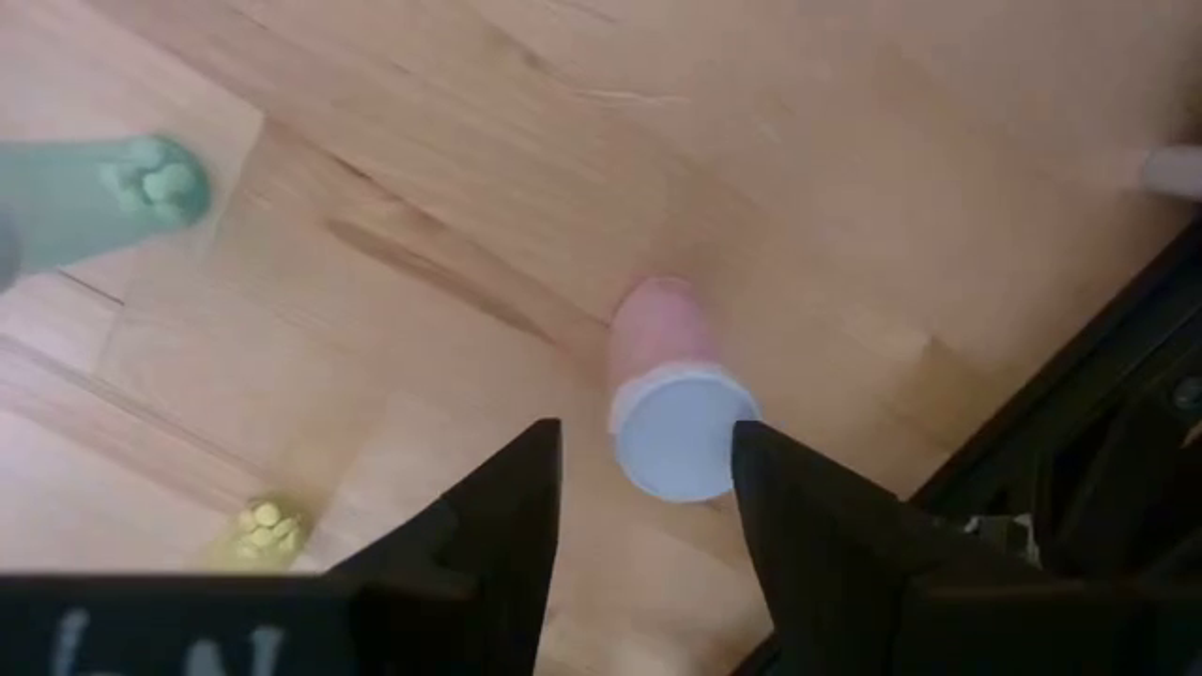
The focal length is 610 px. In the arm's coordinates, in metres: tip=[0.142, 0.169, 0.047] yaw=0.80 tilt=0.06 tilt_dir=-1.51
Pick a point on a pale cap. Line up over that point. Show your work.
Pale cap: at (669, 384)
Going straight down, the gripper lands at: (656, 438)
Error right in the picture ≈ 0.002 m
Error up in the picture ≈ 0.011 m
Picture right, in the arm's axes = (cos(yaw), sin(yaw)) = (cos(0.80), sin(0.80)) = (0.697, 0.717)
Picture up, in the arm's axes = (-sin(yaw), cos(yaw)) = (-0.717, 0.697)
Move = error right × picture right + error up × picture up = 0.002 × (0.697, 0.717) + 0.011 × (-0.717, 0.697) = (-0.006, 0.009) m
New position = tip + move = (0.142, 0.169) + (-0.006, 0.009) = (0.136, 0.178) m
Distance to move = √((-0.006)² + 0.009²) = 0.011 m
Lined up before the move (within 0.02 m)? 0.011 < 0.02, so yes
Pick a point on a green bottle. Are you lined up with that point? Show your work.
Green bottle: at (85, 198)
Going straight down, the gripper lands at: (656, 438)
Error right in the picture ≈ -0.115 m
Error up in the picture ≈ 0.038 m
Picture right, in the arm's axes = (cos(yaw), sin(yaw)) = (cos(0.80), sin(0.80)) = (0.697, 0.717)
Picture up, in the arm's axes = (-sin(yaw), cos(yaw)) = (-0.717, 0.697)
Move = error right × picture right + error up × picture up = -0.115 × (0.697, 0.717) + 0.038 × (-0.717, 0.697) = (-0.107, -0.056) m
New position = tip + move = (0.142, 0.169) + (-0.107, -0.056) = (0.035, 0.113) m
Distance to move = √((-0.107)² + (-0.056)²) = 0.121 m
Lined up (within 0.02 m)? 0.121 ≥ 0.02, so no
